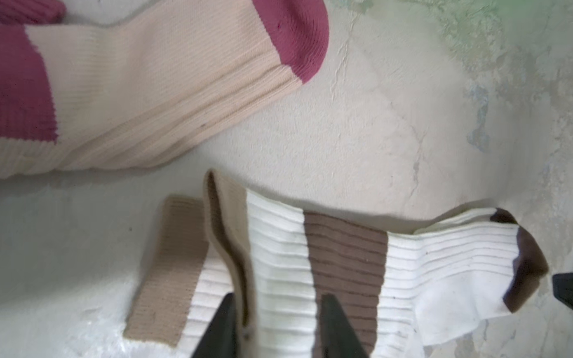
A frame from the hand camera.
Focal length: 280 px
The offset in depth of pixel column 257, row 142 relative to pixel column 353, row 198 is -0.03 m.
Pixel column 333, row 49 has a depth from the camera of 0.18 m.
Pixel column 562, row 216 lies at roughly 0.30 m from the camera.
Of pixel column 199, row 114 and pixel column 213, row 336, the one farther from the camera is pixel column 199, row 114.
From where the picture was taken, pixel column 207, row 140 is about 0.15 m away.
